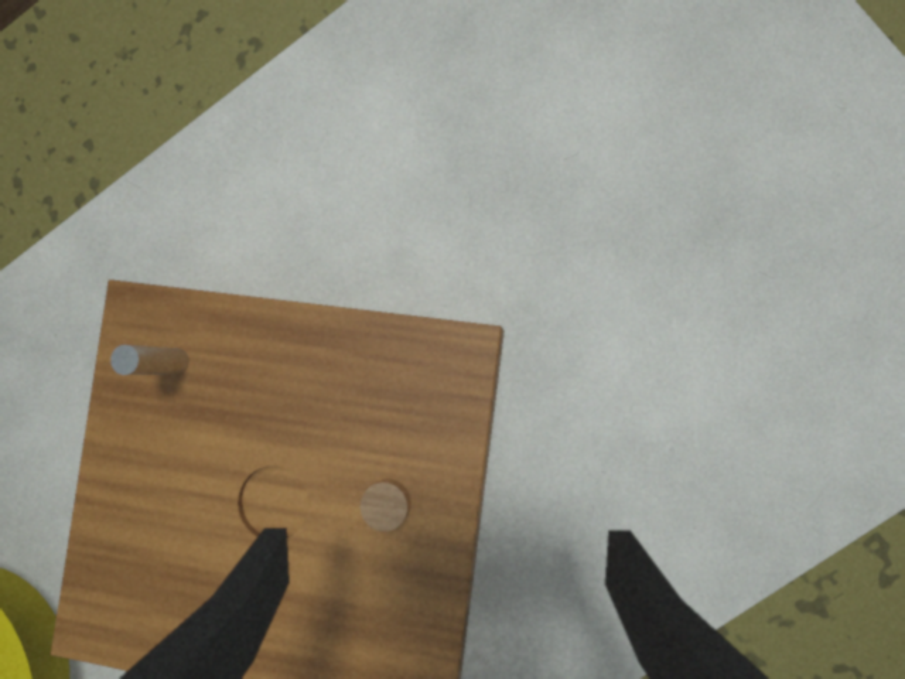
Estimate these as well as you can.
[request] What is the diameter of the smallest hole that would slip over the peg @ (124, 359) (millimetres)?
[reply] about 9 mm
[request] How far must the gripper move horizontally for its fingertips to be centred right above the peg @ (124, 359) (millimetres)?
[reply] about 117 mm
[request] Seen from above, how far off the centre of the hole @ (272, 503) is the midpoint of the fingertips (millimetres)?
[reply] about 69 mm
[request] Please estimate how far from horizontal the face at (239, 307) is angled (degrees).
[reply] about 0 degrees
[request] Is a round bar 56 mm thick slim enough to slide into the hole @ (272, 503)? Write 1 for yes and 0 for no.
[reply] 0
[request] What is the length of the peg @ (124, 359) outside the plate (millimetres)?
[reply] about 28 mm
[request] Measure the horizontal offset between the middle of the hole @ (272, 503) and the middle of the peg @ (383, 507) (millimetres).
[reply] about 41 mm
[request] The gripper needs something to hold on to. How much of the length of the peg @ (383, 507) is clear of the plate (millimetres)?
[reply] about 7 mm
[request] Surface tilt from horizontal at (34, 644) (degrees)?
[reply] about 70 degrees
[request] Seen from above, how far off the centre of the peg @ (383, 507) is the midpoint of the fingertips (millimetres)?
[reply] about 28 mm
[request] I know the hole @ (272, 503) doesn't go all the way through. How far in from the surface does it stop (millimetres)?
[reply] about 3 mm
